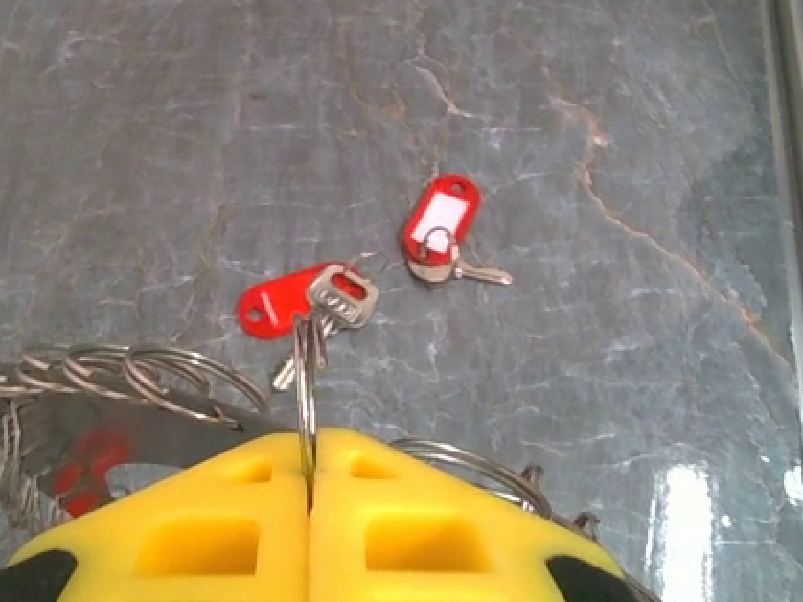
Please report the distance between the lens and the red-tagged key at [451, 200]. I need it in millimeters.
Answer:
308 millimeters
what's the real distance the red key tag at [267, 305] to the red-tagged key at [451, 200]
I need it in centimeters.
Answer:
8.9 centimeters
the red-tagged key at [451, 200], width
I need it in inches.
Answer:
0.9 inches
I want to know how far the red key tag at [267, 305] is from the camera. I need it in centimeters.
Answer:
27.7 centimeters
